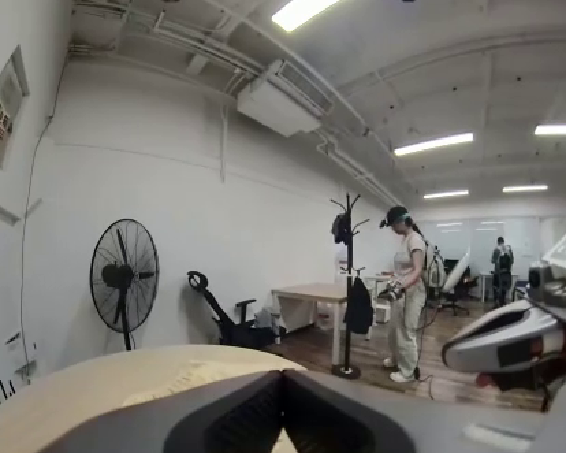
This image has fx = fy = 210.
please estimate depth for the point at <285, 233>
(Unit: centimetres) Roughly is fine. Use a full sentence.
The z-distance from the camera to the point at <285, 233> is 286cm.

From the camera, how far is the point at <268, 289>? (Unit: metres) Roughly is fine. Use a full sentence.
The distance from the camera to the point at <268, 289> is 2.49m.

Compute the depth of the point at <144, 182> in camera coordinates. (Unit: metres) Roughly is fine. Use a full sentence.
From the viewpoint of this photo, the point at <144, 182> is 1.66m away.

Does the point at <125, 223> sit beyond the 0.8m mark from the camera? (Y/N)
Y

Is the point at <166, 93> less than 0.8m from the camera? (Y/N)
N

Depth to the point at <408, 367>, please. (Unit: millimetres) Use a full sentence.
The camera sees the point at <408, 367> at a depth of 1383mm.

